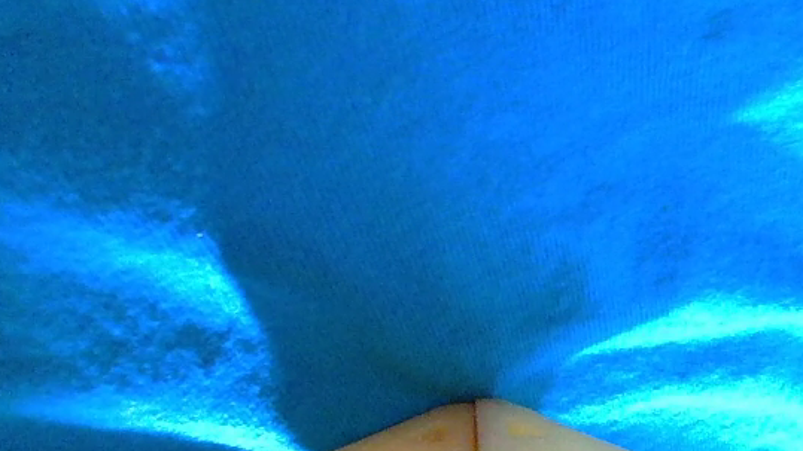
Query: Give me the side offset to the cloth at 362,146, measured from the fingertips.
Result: Roughly 1.5 cm left for the cloth at 362,146.
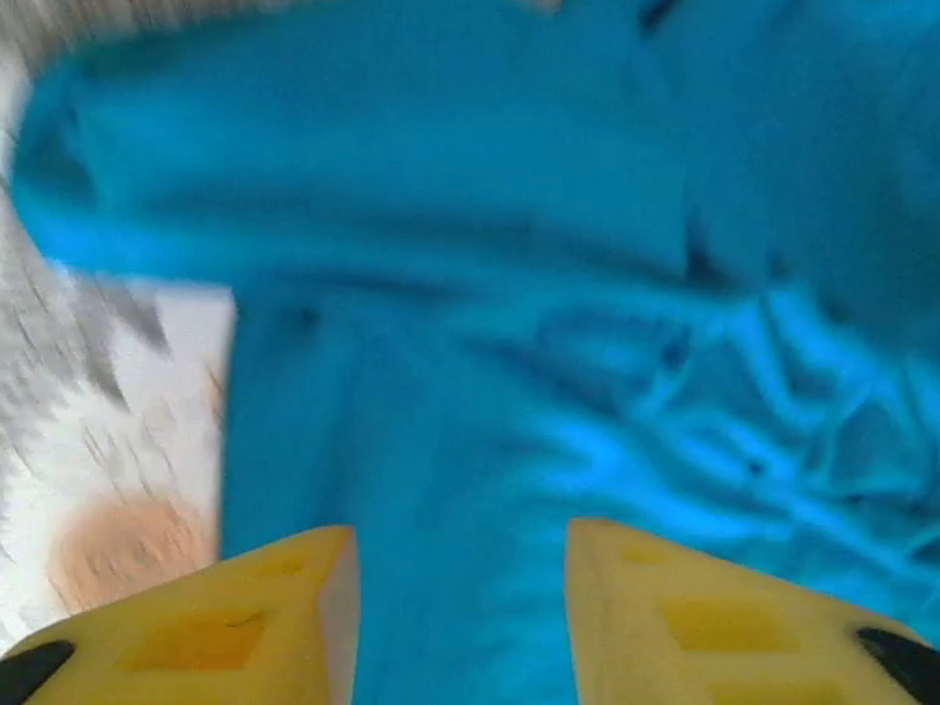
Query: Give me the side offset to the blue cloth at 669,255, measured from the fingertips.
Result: Roughly 8.0 cm right for the blue cloth at 669,255.
